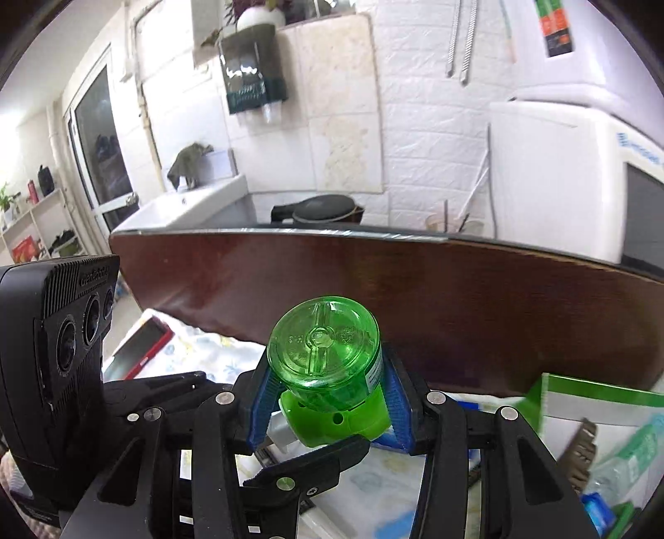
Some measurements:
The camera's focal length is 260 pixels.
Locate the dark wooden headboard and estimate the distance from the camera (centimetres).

column 457, row 299, 15.7cm

